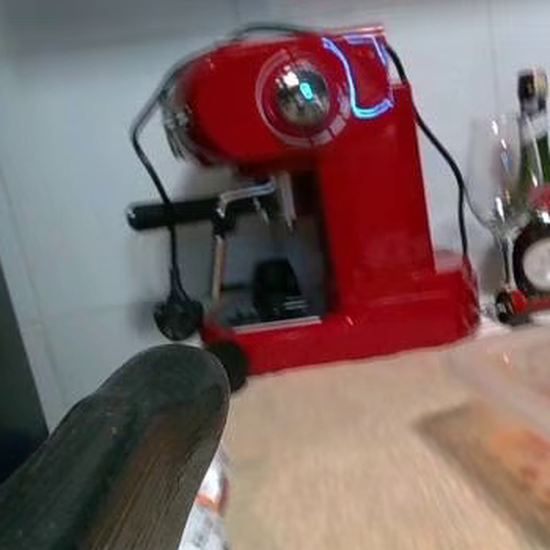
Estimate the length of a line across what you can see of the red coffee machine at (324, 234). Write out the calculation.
Actual size ≈ 28.2 cm
Edges: (287, 31), (347, 359)
Apparent size = √((347 - 287)² + (359 - 31)²) = 333 px
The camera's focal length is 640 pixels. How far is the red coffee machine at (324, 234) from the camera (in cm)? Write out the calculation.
Distance from the camera = focal length × actual size / apparent size = 640 × 28.2 / 333 = 54.2 cm
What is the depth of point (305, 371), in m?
0.563
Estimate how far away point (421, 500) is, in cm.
32.0
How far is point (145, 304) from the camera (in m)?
0.744
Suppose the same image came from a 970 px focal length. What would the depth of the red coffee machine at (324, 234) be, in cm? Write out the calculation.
Distance from the camera = focal length × actual size / apparent size = 970 × 28.2 / 333 = 82.1 cm
